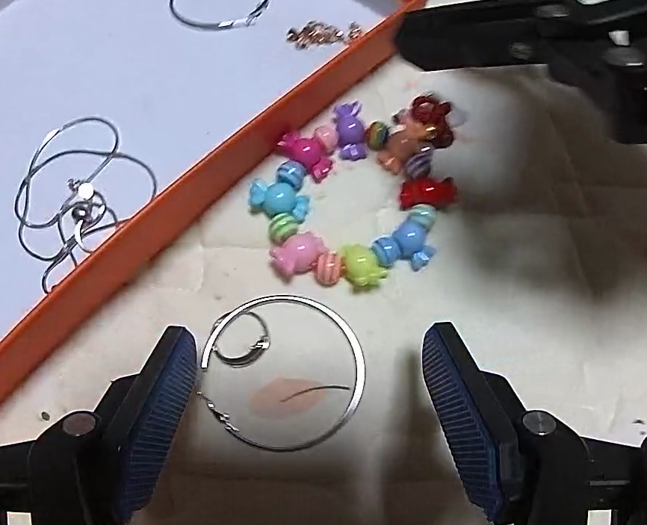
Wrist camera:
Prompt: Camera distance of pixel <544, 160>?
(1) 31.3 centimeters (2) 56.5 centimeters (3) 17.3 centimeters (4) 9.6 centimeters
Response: (3)

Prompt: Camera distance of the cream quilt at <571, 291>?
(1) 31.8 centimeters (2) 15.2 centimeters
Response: (2)

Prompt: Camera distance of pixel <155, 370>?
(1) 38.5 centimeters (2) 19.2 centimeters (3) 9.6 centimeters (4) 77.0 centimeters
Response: (3)

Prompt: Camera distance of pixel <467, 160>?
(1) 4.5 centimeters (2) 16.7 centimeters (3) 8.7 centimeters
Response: (2)

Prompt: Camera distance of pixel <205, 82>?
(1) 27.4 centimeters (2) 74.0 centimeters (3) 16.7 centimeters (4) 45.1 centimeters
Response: (3)

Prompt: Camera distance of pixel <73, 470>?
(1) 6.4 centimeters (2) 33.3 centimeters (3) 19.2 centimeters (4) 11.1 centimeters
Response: (1)

